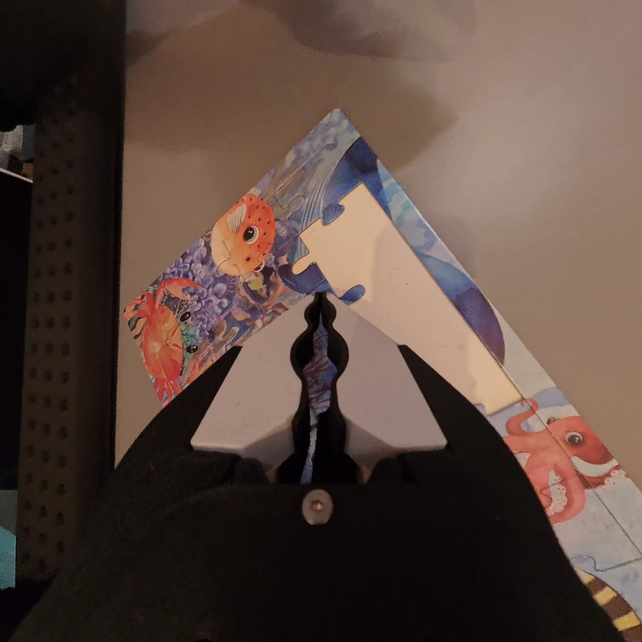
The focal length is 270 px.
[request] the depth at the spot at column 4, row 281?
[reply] 0.234m
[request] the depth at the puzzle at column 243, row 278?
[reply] 0.180m
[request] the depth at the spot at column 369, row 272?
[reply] 0.150m
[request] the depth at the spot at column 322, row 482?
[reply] 0.153m
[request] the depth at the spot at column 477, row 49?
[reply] 0.134m
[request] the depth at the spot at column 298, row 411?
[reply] 0.072m
